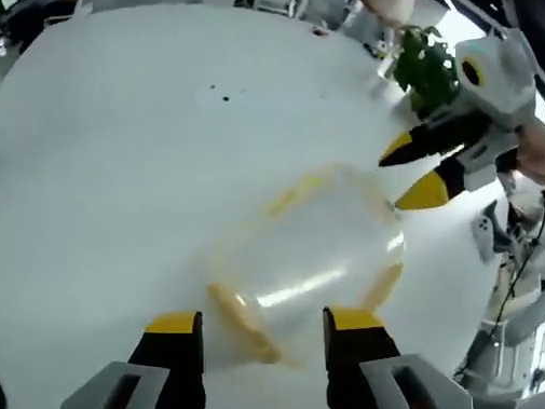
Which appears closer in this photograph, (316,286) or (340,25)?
(316,286)

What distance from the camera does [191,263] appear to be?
0.19 m

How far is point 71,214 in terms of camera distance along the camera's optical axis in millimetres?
161

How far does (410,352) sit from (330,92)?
1.602 ft

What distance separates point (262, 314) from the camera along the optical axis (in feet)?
0.63

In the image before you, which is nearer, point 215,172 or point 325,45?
point 215,172

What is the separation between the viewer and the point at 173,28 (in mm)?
385

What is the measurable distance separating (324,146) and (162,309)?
0.970ft

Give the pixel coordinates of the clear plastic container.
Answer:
(304, 259)

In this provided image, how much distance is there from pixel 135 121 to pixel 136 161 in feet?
0.22

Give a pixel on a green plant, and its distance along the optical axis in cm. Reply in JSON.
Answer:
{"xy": [425, 64], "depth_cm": 39.9}

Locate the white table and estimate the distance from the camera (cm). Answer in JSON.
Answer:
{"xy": [128, 160], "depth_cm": 21.1}

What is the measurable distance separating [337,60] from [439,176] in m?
0.58

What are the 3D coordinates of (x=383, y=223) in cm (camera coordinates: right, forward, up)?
(16.0, 30.2, -2.8)

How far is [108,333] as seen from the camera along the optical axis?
0.13 m

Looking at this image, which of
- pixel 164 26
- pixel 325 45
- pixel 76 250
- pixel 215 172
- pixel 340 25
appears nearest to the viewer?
pixel 76 250

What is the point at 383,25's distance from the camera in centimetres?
76.7

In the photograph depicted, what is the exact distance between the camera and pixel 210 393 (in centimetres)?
14.0

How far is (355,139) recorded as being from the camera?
0.37 metres

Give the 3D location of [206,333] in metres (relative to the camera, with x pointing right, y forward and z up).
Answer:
(-0.054, 0.166, -0.109)
